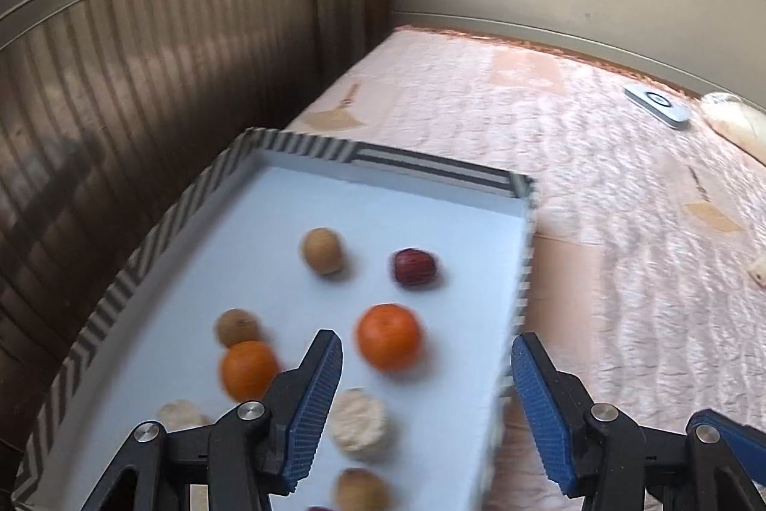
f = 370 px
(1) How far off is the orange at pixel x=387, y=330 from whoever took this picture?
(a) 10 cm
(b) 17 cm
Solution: (b)
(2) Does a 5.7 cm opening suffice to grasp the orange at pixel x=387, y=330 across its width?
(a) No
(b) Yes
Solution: (b)
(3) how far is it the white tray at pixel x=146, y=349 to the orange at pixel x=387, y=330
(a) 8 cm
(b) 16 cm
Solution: (b)
